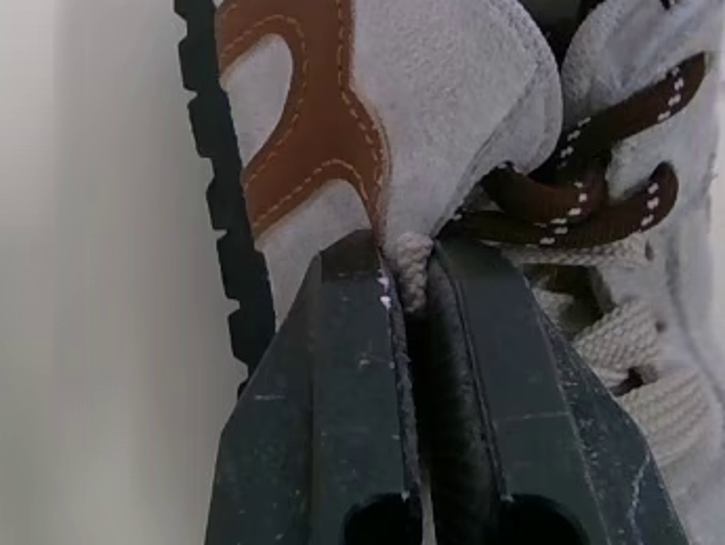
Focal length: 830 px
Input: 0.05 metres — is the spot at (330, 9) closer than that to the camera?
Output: no
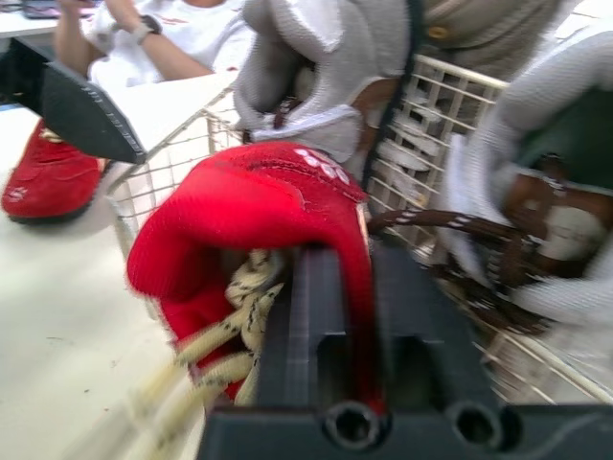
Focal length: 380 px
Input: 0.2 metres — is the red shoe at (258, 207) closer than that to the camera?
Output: yes
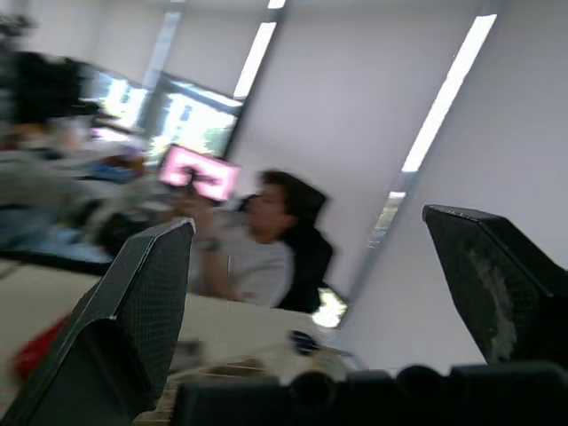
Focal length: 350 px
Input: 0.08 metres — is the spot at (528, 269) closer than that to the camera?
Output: yes
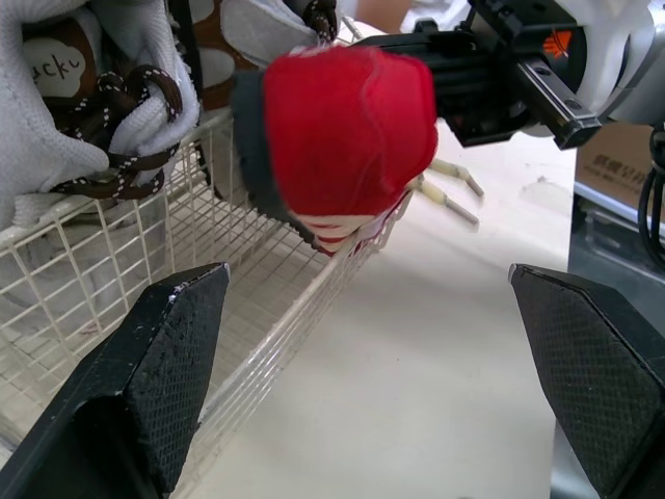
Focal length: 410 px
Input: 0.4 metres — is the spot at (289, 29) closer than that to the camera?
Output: yes
